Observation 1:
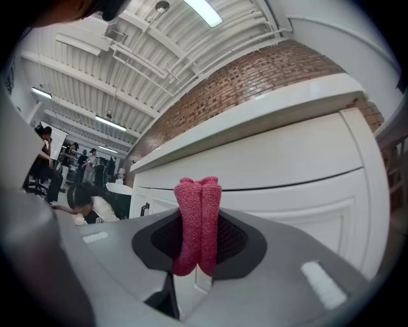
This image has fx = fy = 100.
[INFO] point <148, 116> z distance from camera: 253.7 cm.
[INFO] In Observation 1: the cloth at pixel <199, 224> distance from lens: 7.9 cm.
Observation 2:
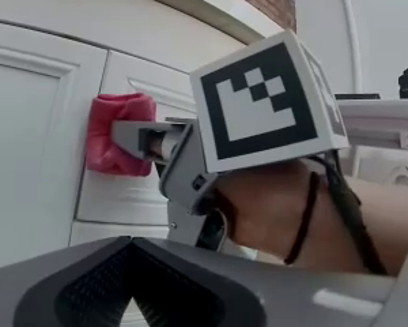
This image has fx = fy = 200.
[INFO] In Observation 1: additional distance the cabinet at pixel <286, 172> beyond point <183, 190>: 2.8 cm.
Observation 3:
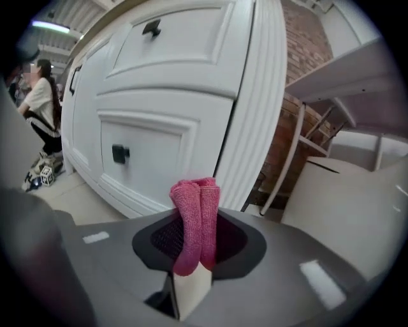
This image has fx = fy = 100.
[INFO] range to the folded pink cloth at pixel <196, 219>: 7.9 cm.
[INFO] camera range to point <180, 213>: 8.3 cm.
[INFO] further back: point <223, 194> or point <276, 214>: Point <276, 214>.
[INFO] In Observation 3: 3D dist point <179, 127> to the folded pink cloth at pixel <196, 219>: 10.1 cm.
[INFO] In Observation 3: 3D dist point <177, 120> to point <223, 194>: 11.0 cm.
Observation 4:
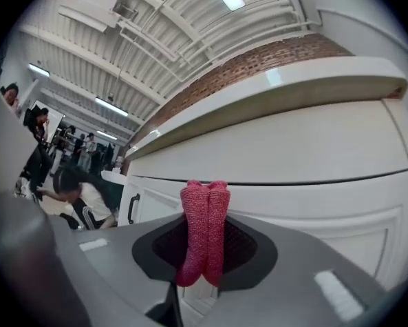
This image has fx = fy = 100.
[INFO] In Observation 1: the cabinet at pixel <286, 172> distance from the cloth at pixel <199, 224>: 13.5 cm.
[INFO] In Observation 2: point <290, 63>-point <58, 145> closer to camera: Point <290, 63>.
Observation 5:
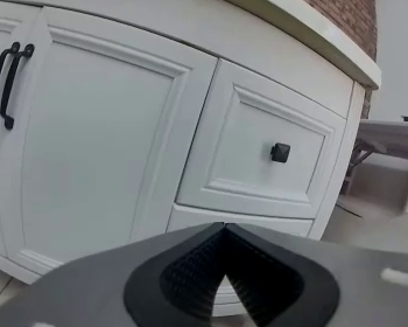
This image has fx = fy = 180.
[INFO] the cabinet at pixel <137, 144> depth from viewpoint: 23.6 cm.
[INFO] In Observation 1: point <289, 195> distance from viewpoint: 10.2 cm.
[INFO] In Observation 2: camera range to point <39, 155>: 18.5 cm.
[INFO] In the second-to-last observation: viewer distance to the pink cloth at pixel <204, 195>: 8.6 cm.
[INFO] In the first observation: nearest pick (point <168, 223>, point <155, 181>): Point <168, 223>.
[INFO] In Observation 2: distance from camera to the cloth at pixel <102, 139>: 20.2 cm.
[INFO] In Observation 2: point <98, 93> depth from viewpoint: 21.3 cm.
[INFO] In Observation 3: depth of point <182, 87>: 9.8 cm.
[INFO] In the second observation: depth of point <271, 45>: 10.6 cm.
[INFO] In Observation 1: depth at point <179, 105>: 168.9 cm.
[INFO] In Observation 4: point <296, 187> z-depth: 8.0 cm.
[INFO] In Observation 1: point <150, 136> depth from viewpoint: 235.7 cm.
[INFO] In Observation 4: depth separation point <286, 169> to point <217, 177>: 5.8 cm.
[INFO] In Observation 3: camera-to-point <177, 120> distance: 10.9 cm.
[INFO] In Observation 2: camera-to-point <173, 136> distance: 15.2 cm.
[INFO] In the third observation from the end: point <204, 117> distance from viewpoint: 10.3 cm.
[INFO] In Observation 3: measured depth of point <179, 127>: 11.2 cm.
